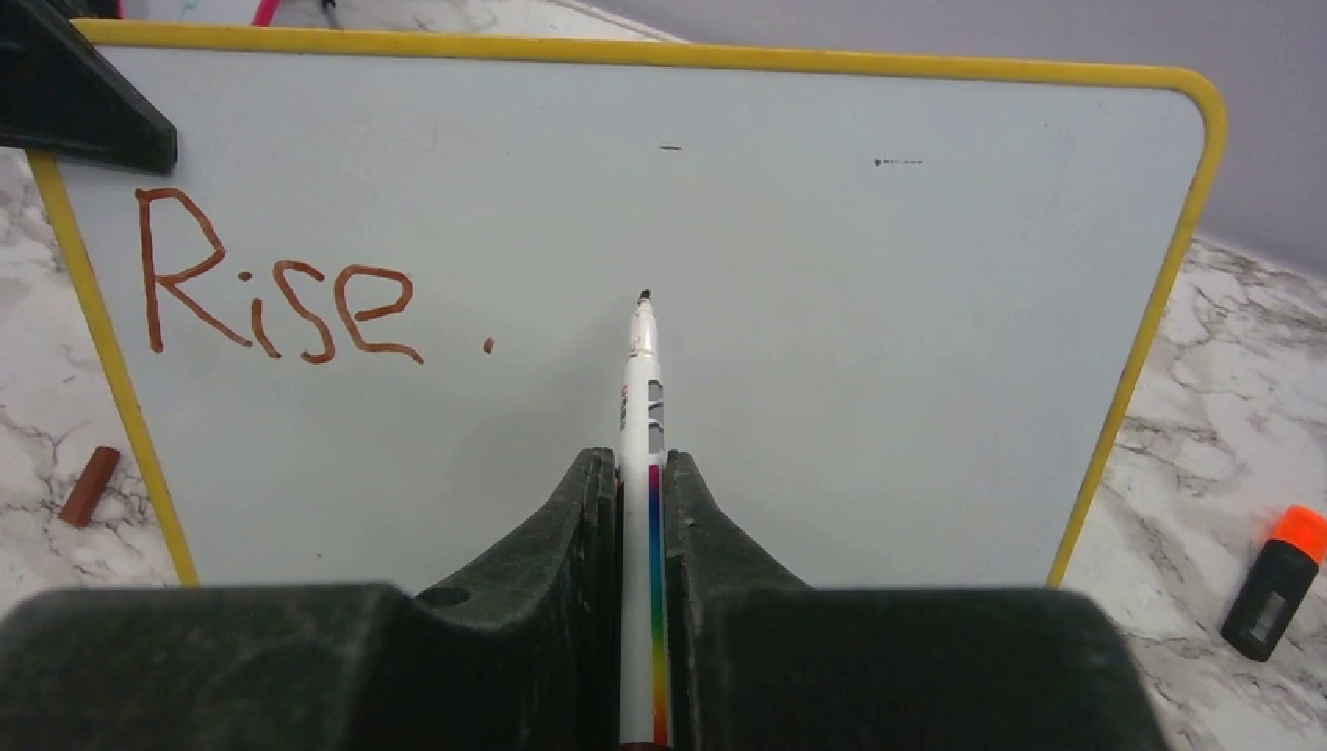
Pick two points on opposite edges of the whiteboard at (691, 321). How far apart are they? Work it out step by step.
Real size ≈ 34.7 cm
Edge pixels: (83, 300), (1148, 338)
Size in pixels = sqrt((1148 - 83)^2 + (338 - 300)^2) = 1066 px
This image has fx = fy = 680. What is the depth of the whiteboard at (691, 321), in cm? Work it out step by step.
Distance = focal length * real size / size in pixels = 680 * 34.7 / 1066 = 22.1 cm
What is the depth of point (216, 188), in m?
0.19
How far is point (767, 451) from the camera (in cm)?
24.3
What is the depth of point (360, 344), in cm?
21.4
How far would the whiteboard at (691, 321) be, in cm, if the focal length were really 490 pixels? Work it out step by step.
Distance = focal length * real size / size in pixels = 490 * 34.7 / 1066 = 16.0 cm
